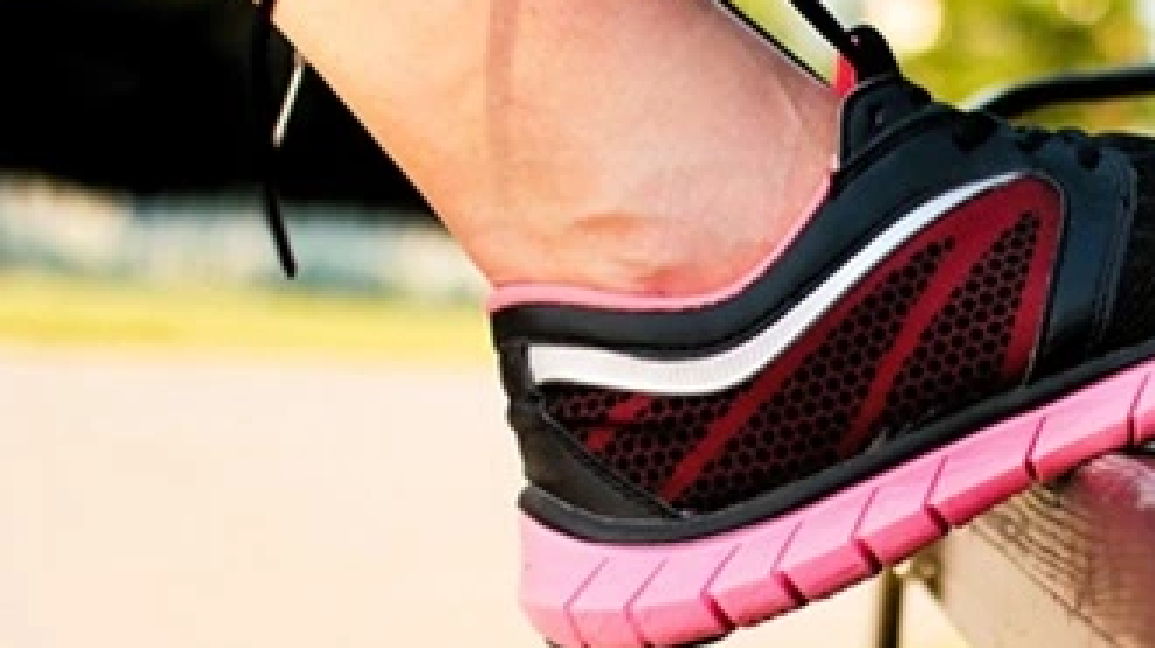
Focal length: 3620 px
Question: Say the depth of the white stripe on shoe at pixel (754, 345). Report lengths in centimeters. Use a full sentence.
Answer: The estimated depth of the white stripe on shoe at pixel (754, 345) from the camera is 93.4 cm.

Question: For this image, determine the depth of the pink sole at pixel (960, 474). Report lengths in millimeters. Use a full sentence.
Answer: The pink sole at pixel (960, 474) appears at a camera distance of 928 mm.

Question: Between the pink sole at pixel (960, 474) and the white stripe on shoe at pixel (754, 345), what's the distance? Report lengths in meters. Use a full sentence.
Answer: A string stretched from the pink sole at pixel (960, 474) to the white stripe on shoe at pixel (754, 345) would measure 0.063 m.

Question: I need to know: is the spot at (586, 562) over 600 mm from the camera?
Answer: Yes.

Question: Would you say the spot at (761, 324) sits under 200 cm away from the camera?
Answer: Yes.

